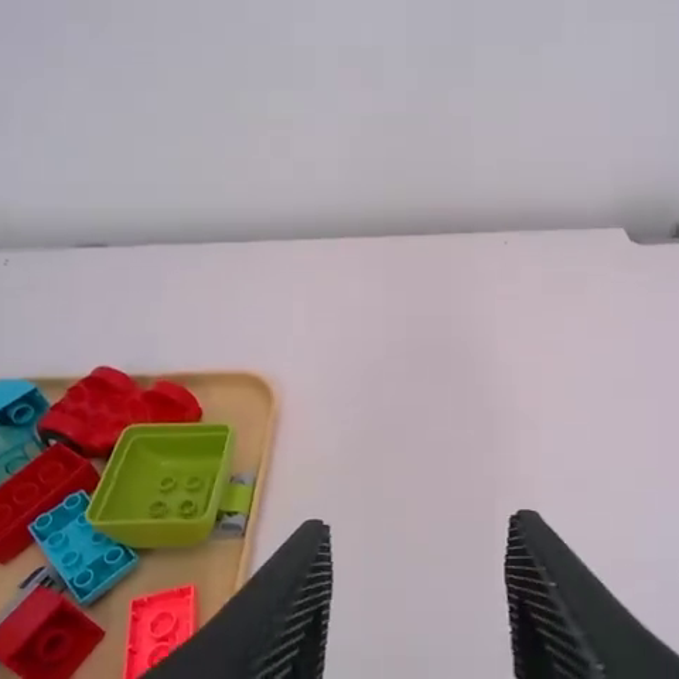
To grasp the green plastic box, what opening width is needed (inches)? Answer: 2.6 in
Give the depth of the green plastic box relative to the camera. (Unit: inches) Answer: 12.4 in
